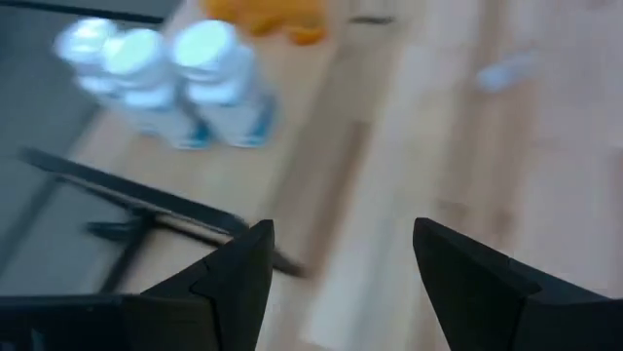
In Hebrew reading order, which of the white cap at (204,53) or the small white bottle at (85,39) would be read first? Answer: The white cap.
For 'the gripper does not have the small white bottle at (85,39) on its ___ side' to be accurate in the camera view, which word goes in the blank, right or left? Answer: Right.
